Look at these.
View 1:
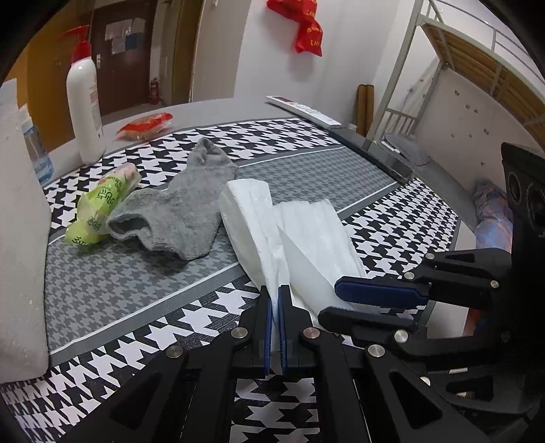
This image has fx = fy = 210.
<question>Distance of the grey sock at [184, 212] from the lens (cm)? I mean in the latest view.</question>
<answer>About 14.8 centimeters</answer>
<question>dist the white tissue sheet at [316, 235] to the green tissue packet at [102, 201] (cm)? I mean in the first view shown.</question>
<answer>About 17.4 centimeters</answer>
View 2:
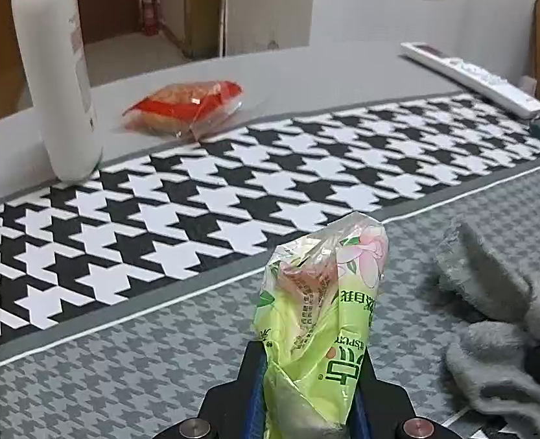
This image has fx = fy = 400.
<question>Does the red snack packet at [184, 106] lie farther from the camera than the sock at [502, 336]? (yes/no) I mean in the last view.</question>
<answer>Yes</answer>
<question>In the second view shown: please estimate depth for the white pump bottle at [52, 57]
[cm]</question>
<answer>About 18.7 centimeters</answer>
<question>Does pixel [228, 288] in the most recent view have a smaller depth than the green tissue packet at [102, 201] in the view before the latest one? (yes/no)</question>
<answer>No</answer>
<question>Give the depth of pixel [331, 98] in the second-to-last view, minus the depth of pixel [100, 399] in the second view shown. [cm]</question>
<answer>140.3 centimeters</answer>
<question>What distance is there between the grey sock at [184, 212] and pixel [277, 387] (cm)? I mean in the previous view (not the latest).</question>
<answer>About 13.5 centimeters</answer>
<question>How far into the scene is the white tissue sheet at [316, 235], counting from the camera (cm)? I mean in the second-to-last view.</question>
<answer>About 17.0 centimeters</answer>
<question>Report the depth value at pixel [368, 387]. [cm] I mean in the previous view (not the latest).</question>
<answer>About 5.5 centimeters</answer>
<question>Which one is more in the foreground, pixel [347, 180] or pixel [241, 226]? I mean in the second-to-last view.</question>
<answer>Pixel [241, 226]</answer>
